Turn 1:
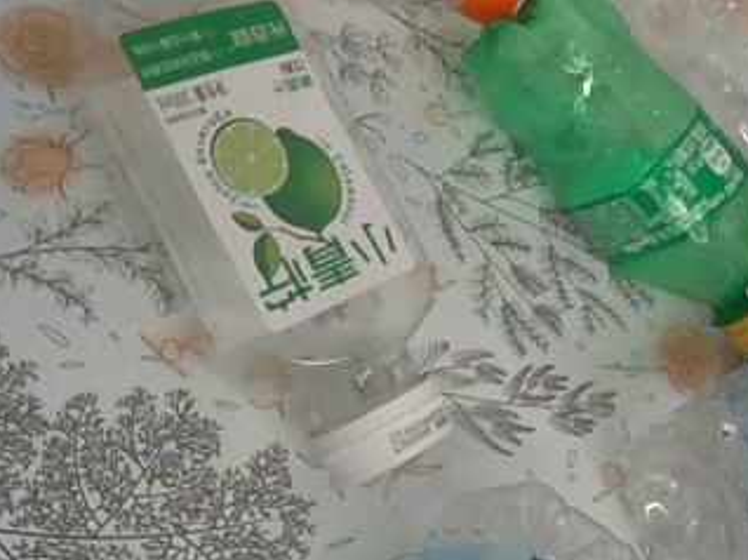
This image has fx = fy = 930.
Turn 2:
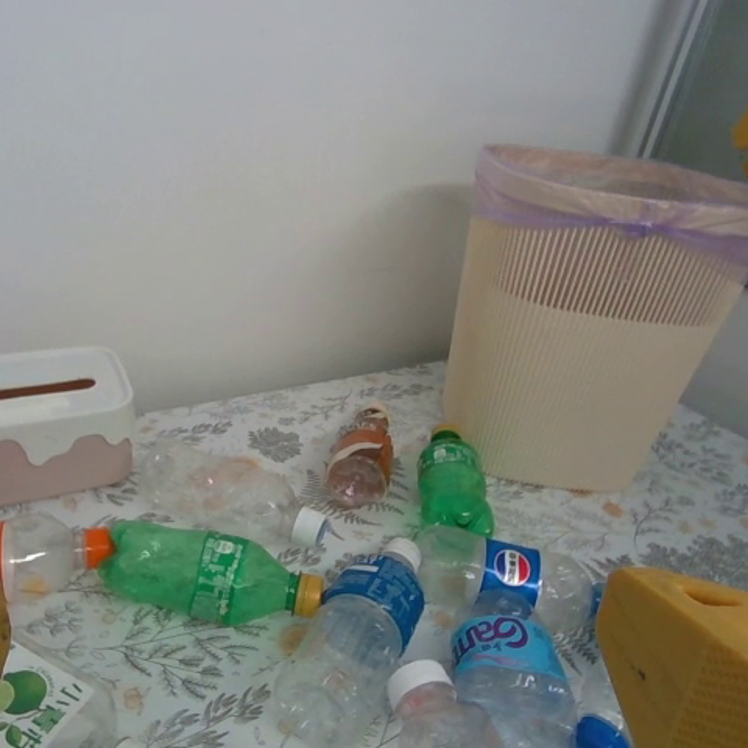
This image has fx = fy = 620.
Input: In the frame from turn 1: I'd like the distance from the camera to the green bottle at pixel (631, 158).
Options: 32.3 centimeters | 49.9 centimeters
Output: 32.3 centimeters
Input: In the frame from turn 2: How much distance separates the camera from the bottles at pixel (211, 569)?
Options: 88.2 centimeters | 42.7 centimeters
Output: 42.7 centimeters
